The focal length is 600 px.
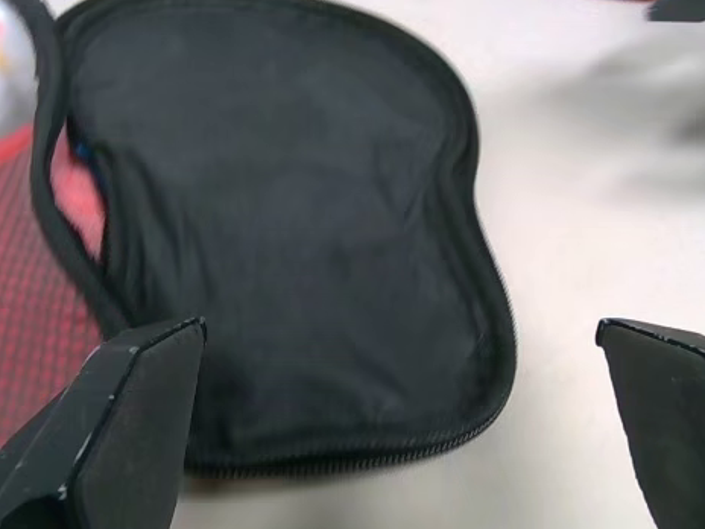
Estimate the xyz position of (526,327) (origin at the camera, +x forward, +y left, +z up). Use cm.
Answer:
(18.3, -5.3, -1.9)

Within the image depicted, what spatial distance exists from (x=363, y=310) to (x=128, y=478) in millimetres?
114

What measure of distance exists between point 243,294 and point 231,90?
0.11 m

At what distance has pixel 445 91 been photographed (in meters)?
0.26

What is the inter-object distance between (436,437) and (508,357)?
3.5 centimetres

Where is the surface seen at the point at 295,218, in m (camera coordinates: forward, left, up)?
(0.201, 0.019, 0.015)

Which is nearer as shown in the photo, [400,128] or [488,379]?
[488,379]

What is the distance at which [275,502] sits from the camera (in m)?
0.14

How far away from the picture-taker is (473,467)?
0.15 metres

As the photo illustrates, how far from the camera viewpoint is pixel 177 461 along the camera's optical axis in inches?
3.38

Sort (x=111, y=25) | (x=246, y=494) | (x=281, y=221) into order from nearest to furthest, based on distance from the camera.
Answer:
(x=246, y=494)
(x=281, y=221)
(x=111, y=25)

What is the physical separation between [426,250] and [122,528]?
0.472 feet

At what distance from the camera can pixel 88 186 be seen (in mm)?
194

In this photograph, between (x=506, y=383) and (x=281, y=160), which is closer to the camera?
(x=506, y=383)

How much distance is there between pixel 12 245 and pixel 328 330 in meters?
0.10

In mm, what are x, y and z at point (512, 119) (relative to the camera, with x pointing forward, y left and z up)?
(268, -71, 64)

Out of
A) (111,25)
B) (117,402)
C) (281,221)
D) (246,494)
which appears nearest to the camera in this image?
(117,402)

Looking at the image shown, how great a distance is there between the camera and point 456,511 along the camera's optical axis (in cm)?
14.0

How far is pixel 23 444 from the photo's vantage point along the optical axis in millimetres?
62

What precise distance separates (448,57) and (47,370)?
241 millimetres

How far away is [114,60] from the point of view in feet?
0.85

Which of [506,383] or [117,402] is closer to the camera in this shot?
[117,402]

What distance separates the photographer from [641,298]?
0.640 feet
